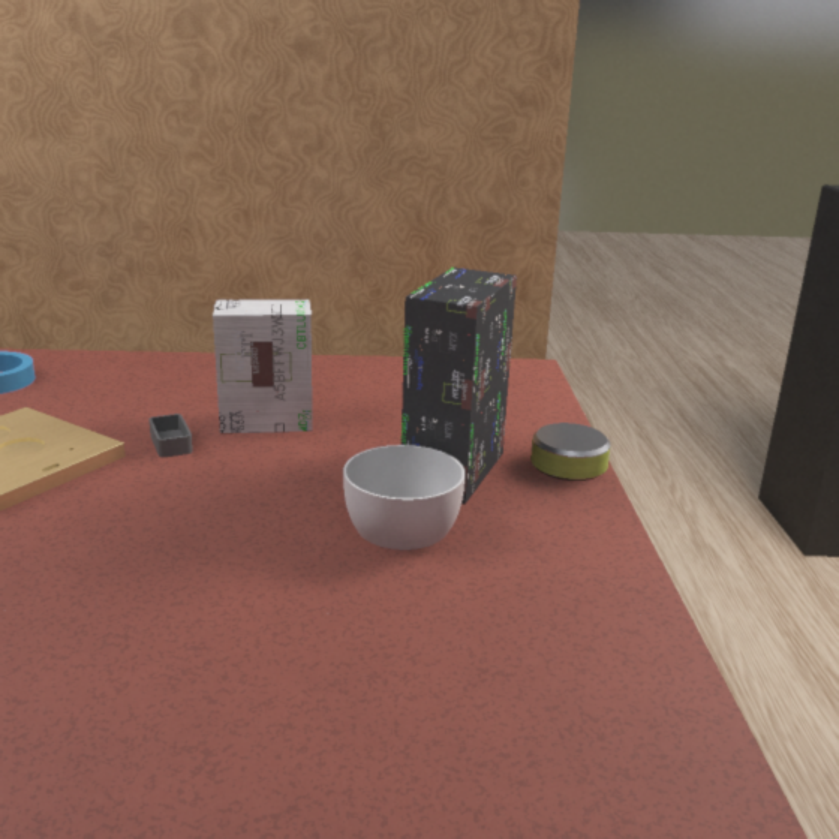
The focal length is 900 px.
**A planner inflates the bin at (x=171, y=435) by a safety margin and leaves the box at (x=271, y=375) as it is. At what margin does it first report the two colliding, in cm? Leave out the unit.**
3.9

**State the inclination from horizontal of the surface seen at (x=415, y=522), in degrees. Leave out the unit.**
83

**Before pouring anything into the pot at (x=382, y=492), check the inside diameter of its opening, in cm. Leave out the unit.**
10.9

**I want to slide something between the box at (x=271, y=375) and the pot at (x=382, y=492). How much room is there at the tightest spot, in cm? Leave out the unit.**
18.4

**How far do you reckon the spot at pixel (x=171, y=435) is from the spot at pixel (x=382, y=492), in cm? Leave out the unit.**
28.6

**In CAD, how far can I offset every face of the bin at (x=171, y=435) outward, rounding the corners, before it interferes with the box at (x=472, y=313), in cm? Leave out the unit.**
24.4

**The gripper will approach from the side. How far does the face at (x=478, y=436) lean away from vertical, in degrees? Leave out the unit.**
0

